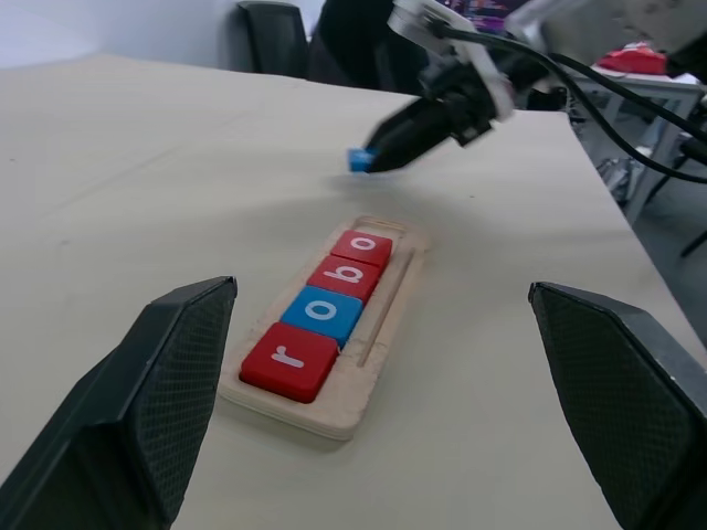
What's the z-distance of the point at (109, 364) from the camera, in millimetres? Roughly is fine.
~63 mm

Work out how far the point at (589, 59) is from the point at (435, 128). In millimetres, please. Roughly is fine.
~113 mm

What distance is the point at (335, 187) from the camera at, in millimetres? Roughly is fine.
~359 mm

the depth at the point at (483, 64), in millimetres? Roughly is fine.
~283 mm

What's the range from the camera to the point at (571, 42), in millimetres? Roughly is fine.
~290 mm

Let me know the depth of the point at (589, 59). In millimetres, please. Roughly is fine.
~296 mm

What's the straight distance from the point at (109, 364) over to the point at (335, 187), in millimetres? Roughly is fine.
~308 mm

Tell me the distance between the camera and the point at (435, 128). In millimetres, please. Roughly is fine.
~317 mm

